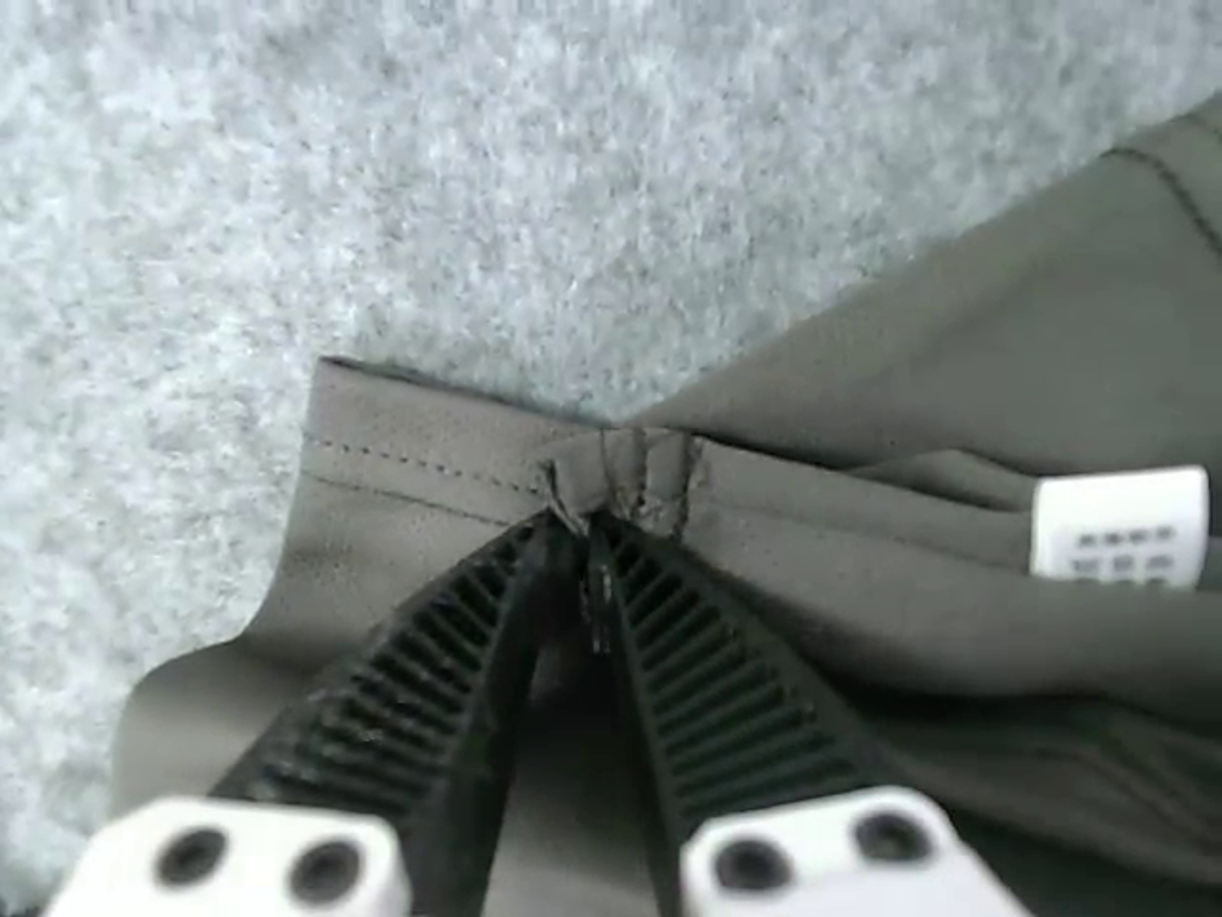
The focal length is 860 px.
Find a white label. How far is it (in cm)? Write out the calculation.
Location: (1119, 522)
Edges: (1117, 474), (1117, 581)
Apparent size = 581 - 474 = 107 px
Real size: about 1.5 cm
Distance from the camera = focal length * real size / apparent size = 860 * 1.5 / 107 = 12.1 cm
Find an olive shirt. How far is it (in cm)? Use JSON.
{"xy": [917, 383], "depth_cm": 11.8}
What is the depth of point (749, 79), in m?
0.114
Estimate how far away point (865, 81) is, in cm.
11.3
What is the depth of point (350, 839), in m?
0.074
